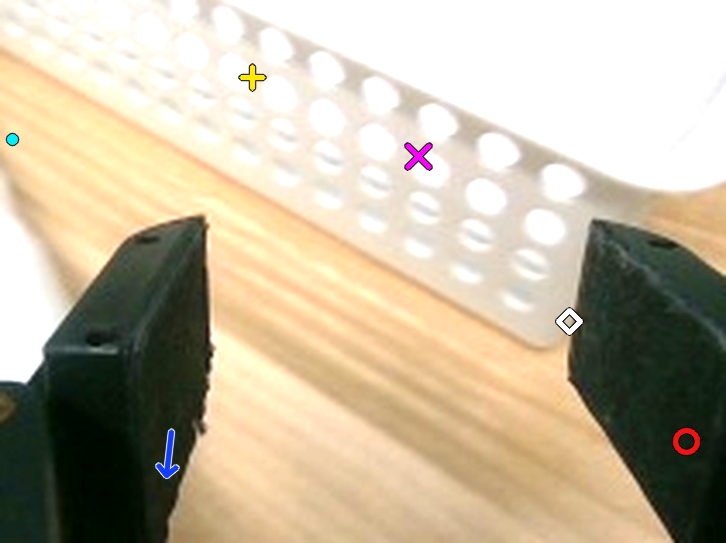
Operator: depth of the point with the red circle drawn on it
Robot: 3.2 inches.
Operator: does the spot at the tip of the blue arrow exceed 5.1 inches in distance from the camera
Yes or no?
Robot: no
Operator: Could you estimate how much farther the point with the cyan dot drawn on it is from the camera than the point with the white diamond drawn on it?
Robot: The gap is 2.1 inches.
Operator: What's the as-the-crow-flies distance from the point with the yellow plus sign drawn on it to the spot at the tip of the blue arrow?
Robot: roughly 5.1 inches
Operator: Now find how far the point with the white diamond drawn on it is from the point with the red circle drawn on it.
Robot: That's roughly 4.5 inches.
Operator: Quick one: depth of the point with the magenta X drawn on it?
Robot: The point with the magenta X drawn on it sits about 6.9 inches away.
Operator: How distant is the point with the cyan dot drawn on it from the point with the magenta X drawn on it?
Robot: Around 6.0 inches.
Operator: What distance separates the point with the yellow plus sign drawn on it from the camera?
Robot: 7.4 inches, roughly.
